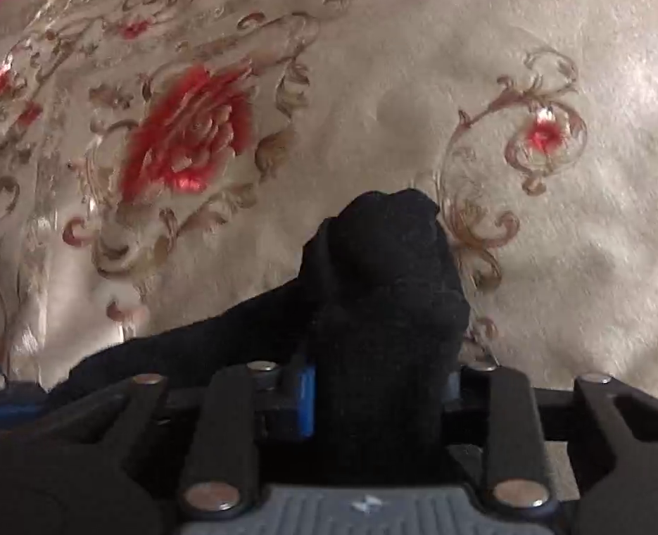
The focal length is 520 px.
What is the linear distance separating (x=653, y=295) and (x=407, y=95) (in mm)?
135

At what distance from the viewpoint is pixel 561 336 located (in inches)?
6.40

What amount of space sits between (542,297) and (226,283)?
0.127m

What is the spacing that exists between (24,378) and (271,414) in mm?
185

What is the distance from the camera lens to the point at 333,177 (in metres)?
0.221

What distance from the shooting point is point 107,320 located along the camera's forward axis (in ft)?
0.749

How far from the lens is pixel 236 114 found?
0.261 meters

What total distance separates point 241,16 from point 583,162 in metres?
0.225

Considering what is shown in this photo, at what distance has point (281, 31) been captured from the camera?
276 millimetres

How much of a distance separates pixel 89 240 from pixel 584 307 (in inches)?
9.10

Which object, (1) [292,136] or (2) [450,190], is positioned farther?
(1) [292,136]

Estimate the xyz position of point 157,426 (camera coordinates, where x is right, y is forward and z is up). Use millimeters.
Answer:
(-27, 77, -25)

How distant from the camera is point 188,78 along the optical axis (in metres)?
0.288

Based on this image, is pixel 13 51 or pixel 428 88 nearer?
pixel 428 88

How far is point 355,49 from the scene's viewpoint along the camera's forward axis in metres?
0.247

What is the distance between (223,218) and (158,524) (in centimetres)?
19.3

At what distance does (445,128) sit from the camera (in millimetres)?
207

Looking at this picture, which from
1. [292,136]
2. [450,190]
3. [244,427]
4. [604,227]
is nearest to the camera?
[244,427]

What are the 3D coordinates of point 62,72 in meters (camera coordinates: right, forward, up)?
(-0.196, 0.325, 0.135)

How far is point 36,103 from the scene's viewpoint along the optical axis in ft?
1.036

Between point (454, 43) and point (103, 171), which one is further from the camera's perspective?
point (103, 171)

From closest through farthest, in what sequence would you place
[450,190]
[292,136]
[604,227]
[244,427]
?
1. [244,427]
2. [604,227]
3. [450,190]
4. [292,136]

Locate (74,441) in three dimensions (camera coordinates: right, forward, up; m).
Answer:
(-0.039, 0.071, -0.027)
